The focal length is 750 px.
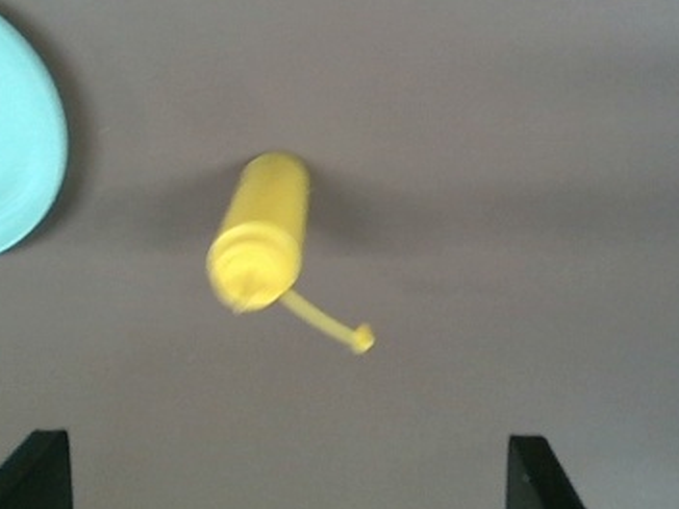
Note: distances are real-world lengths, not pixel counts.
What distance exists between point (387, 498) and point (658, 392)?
9.51 inches

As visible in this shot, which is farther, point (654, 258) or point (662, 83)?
point (654, 258)

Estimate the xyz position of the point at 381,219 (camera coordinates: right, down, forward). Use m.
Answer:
(0.031, -0.026, 0.543)

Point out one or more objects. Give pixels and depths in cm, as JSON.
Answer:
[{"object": "bottle", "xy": [258, 235], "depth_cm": 38.6}]

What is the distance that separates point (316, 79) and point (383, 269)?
15.2 centimetres

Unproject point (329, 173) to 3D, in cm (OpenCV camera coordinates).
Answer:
(-0.7, -5.8, 52.7)

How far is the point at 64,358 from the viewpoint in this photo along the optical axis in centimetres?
59.6

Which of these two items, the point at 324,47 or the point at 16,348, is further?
the point at 16,348

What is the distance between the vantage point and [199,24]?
0.482 metres

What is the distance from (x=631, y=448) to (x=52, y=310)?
481 millimetres

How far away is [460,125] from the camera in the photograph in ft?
1.675

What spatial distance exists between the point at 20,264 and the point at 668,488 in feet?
1.844

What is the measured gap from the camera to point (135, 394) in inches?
24.02

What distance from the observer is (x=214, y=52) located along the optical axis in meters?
0.490

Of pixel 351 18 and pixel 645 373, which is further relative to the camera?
pixel 645 373

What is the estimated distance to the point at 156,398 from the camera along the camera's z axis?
0.612 metres

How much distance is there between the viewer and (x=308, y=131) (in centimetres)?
51.3

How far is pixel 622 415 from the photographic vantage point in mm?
619
